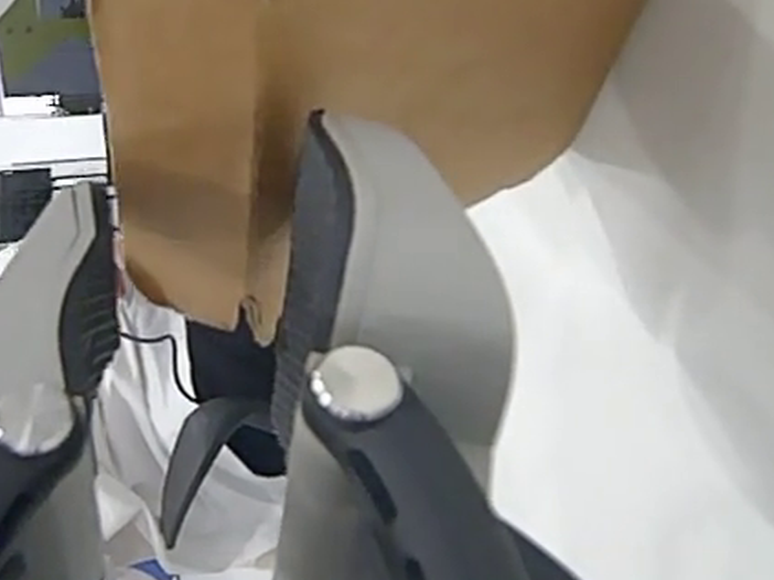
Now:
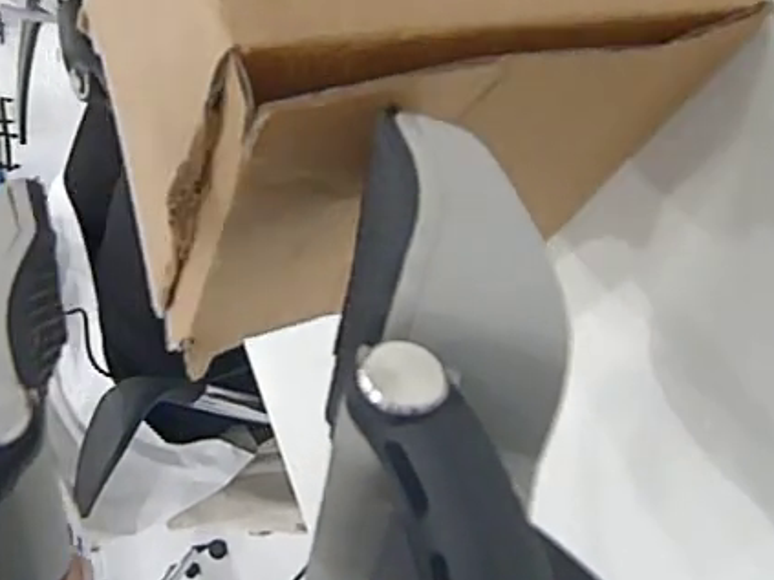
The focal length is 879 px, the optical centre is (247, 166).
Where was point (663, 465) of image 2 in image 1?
[685, 312]
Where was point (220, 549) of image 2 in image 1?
out of view
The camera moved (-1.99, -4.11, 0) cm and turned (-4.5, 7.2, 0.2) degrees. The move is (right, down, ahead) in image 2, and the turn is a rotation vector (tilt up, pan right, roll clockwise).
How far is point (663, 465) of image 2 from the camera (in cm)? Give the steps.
Match in image 1: (685, 312)
Lens distortion: too large to triangulate
Depth: about 15.3 cm
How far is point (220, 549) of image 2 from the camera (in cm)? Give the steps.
Match in image 1: out of view, so can't triangulate
Depth: about 240.1 cm
